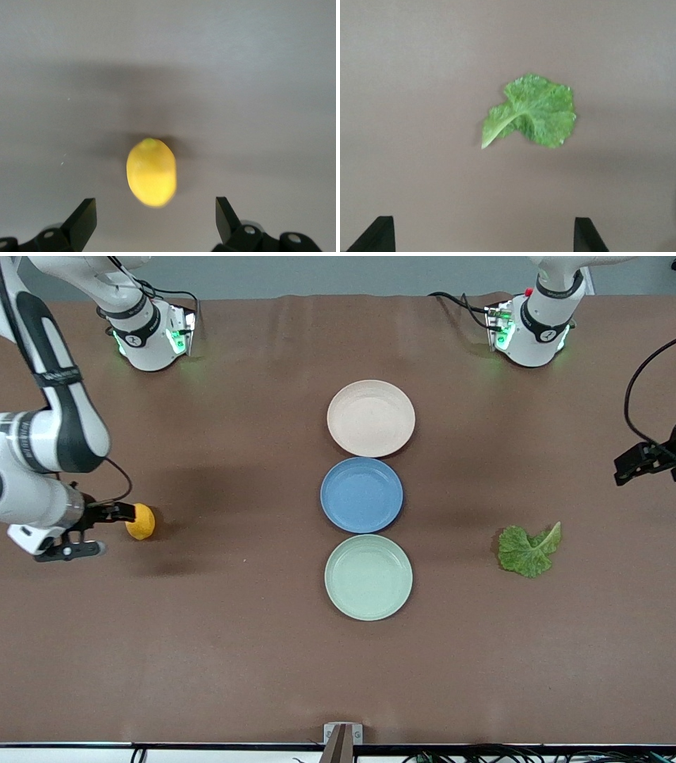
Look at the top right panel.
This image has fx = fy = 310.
> What is the depth value of the lettuce at column 536, row 112 (centimeters)? Tell me briefly.
The camera is separated from the lettuce at column 536, row 112 by 51.7 cm.
> How far from the camera would you say point column 456, row 238 is (centimeters)? Tell me briefly.
Along the camera's viewing axis, point column 456, row 238 is 56.6 cm out.
> Work out how far point column 652, row 210 is from the camera's viewpoint. I need it in centimeters. Tell me briefly.
The range from the camera to point column 652, row 210 is 55.9 cm.
> Please give distance of point column 652, row 210 from point column 654, row 71. I need it in centimeters. Tell me briefly.
The real-world distance between point column 652, row 210 and point column 654, row 71 is approximately 24.8 cm.
